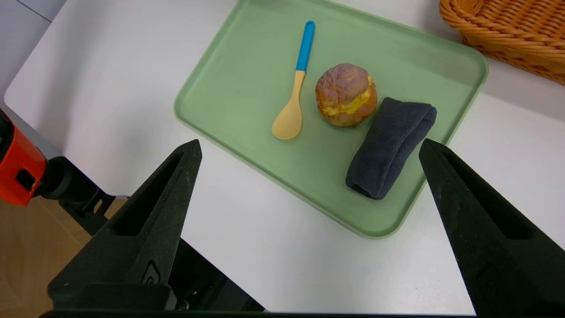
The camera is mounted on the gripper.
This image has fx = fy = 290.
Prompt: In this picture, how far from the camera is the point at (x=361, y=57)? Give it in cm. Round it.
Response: Around 40 centimeters.

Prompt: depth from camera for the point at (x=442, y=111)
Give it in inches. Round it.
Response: Close to 14 inches.

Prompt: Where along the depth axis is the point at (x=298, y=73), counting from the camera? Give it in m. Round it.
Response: Roughly 0.41 meters from the viewpoint.

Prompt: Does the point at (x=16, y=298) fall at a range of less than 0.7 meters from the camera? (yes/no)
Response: no

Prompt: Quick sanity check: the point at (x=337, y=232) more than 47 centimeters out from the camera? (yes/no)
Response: no

